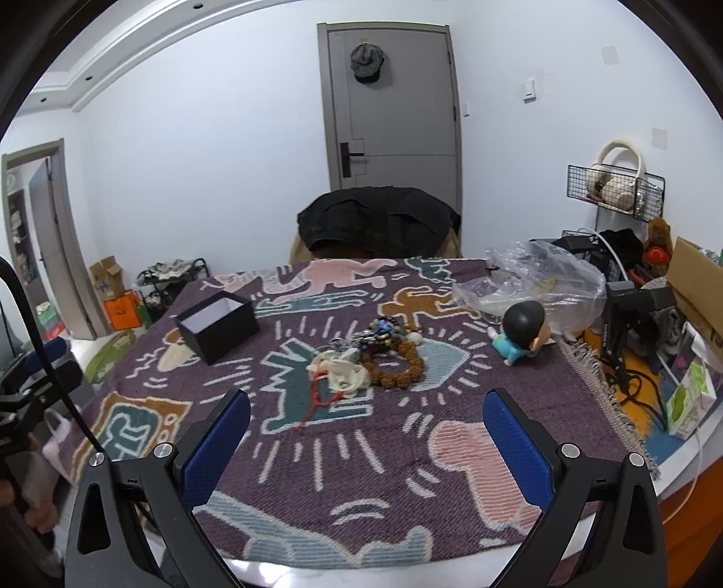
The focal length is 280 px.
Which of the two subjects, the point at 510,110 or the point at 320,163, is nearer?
the point at 510,110

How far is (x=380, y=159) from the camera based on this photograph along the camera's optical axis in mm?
1610

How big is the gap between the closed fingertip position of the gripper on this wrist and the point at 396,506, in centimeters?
15.4

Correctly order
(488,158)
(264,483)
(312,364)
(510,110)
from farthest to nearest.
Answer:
(488,158), (510,110), (312,364), (264,483)

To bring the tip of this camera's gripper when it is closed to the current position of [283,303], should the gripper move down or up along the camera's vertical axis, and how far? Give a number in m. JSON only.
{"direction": "up", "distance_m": 0.053}

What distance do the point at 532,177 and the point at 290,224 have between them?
4.925ft

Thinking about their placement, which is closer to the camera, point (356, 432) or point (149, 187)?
point (356, 432)

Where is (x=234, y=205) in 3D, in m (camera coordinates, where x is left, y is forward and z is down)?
(0.916, 1.688, -0.740)

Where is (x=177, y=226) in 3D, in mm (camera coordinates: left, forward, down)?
(1444, 1702, -646)

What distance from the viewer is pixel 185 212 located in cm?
166.1

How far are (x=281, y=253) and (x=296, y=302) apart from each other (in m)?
1.496

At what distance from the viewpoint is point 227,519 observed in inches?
7.14

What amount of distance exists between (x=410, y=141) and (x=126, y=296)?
2638 mm

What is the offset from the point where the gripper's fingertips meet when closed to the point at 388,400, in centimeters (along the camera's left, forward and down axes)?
(-2.5, 18.5, 6.8)

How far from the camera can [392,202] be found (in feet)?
2.683

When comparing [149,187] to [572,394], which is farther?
[149,187]

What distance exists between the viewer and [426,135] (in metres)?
1.537

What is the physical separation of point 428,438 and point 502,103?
4.719 feet

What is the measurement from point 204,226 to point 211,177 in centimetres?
37.3

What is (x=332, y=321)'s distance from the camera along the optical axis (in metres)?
0.474

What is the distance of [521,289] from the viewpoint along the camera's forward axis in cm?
38.0

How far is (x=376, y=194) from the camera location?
84.2 centimetres

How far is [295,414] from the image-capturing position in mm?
301

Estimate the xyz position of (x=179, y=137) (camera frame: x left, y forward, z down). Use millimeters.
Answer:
(1342, 1366, -1246)

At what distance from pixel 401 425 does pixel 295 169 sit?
1776 mm

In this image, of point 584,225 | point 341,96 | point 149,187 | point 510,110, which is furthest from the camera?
point 149,187

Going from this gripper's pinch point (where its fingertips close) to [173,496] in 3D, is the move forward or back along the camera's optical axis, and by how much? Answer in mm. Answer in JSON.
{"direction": "back", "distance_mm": 85}
